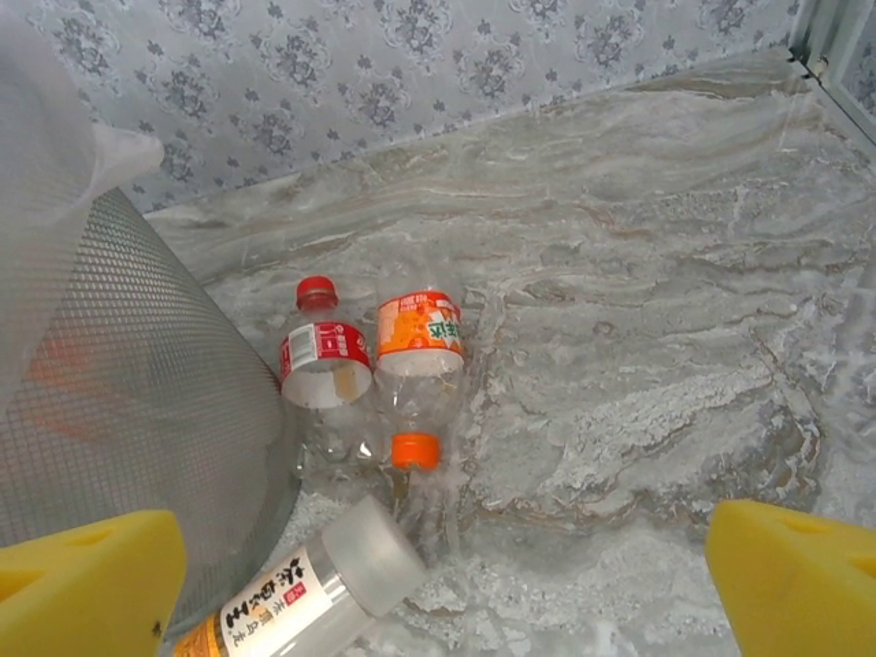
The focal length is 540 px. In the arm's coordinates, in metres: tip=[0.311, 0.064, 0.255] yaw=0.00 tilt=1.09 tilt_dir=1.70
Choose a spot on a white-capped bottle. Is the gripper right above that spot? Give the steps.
White-capped bottle: pixel (312, 593)
Going straight down, the gripper lands at: (556, 654)
Gap right in the image: about -0.115 m
Gap up in the image: about 0.026 m
Image right, in the arm's axes = (cos(yaw), sin(yaw)) = (cos(0.00), sin(0.00)) = (1.000, 0.000)
Image up, in the arm's axes = (-sin(yaw), cos(yaw)) = (0.000, 1.000)
Move = gap right * image right + gap up * image up = -0.115 * (1.000, 0.000) + 0.026 * (0.000, 1.000) = (-0.115, 0.026) m
Goal = tip + move = (0.311, 0.064) + (-0.115, 0.026) = (0.196, 0.090) m
Length of the move = sqrt((-0.115)^2 + 0.026^2) = 0.118 m
Lined up (within 0.02 m)? 0.118 >= 0.02, so no
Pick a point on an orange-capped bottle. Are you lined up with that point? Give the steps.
Orange-capped bottle: pixel (418, 359)
Going straight down, the gripper lands at: (556, 654)
Gap right in the image: about -0.062 m
Gap up in the image: about 0.164 m
Image right, in the arm's axes = (cos(yaw), sin(yaw)) = (cos(0.00), sin(0.00)) = (1.000, 0.000)
Image up, in the arm's axes = (-sin(yaw), cos(yaw)) = (0.000, 1.000)
Move = gap right * image right + gap up * image up = -0.062 * (1.000, 0.000) + 0.164 * (0.000, 1.000) = (-0.062, 0.164) m
Goal = tip + move = (0.311, 0.064) + (-0.062, 0.164) = (0.249, 0.228) m
Length of the move = sqrt((-0.062)^2 + 0.164^2) = 0.175 m
Lined up (within 0.02 m)? 0.175 >= 0.02, so no
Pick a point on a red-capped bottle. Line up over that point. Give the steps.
Red-capped bottle: pixel (326, 367)
Going straight down, the gripper lands at: (556, 654)
Gap right in the image: about -0.124 m
Gap up in the image: about 0.164 m
Image right, in the arm's axes = (cos(yaw), sin(yaw)) = (cos(0.00), sin(0.00)) = (1.000, 0.000)
Image up, in the arm's axes = (-sin(yaw), cos(yaw)) = (0.000, 1.000)
Move = gap right * image right + gap up * image up = -0.124 * (1.000, 0.000) + 0.164 * (0.000, 1.000) = (-0.124, 0.164) m
Goal = tip + move = (0.311, 0.064) + (-0.124, 0.164) = (0.187, 0.228) m
Length of the move = sqrt((-0.124)^2 + 0.164^2) = 0.206 m
Lined up already (within 0.02 m)? 0.206 >= 0.02, so no
